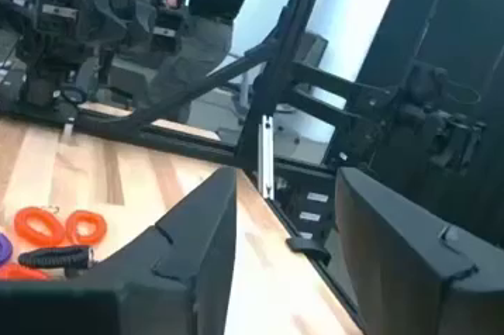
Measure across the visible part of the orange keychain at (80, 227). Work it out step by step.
Actual size ≈ 4.0 cm
Edges: (66, 227), (106, 227)
Size in the image = 106 − 66 = 40 px
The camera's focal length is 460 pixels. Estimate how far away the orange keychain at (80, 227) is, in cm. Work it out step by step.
Depth = focal length × actual size / size in the image = 460 × 4.0 / 40 = 46.0 cm
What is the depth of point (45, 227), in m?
0.46
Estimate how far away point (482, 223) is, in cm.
212.3
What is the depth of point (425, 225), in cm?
7.5
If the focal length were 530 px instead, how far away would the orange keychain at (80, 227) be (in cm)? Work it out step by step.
Depth = focal length × actual size / size in the image = 530 × 4.0 / 40 = 53.0 cm
